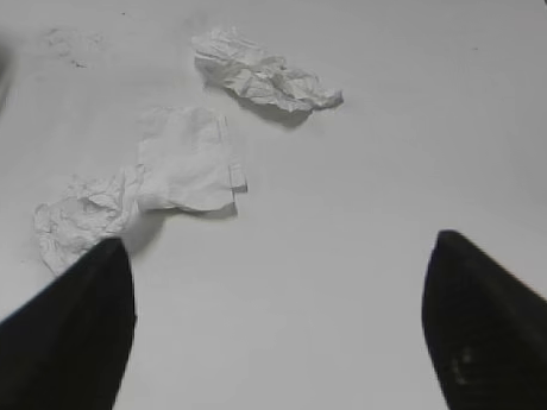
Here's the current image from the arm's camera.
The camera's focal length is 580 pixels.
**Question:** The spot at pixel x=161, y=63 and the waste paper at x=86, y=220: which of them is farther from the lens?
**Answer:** spot at pixel x=161, y=63

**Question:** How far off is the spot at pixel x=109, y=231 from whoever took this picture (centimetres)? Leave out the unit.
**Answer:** 33.9

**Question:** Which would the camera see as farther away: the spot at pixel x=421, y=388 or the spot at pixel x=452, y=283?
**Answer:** spot at pixel x=421, y=388

